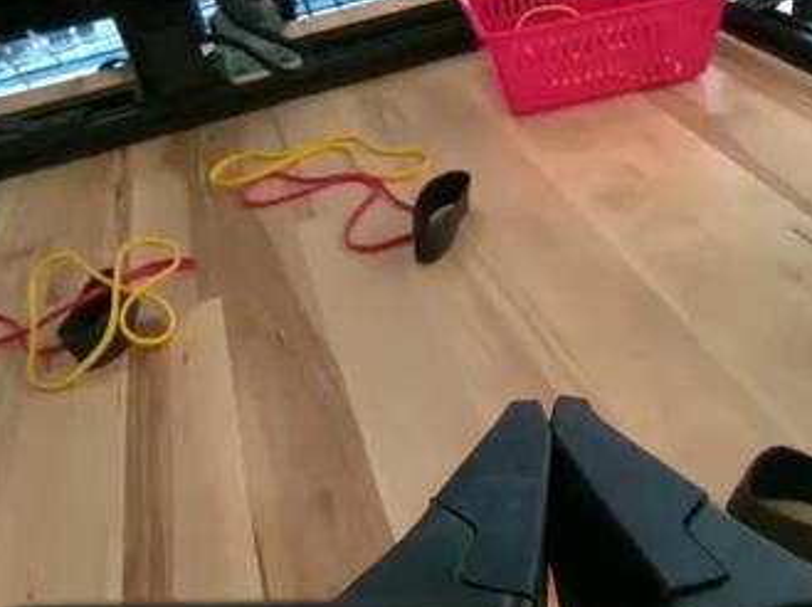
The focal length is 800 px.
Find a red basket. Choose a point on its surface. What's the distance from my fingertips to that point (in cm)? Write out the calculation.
Where the fingertips would meet: pixel (554, 435), depth: about 10.9 cm
Red basket: pixel (596, 25), depth: about 46.1 cm
Ahead = object depth - fingertip depth = 46.1 - 10.9 = 35.2 cm
Right of the fingertips: about 5.8 cm
Down from the fingertips: about -17.6 cm
Total distance = sqrt(ahead^2 + right^2 + down^2) = sqrt(35.2^2 + 5.8^2 + (-17.6)^2) = 39.8 cm
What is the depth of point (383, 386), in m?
0.32
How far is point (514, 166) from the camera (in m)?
0.44
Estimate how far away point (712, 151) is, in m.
0.42
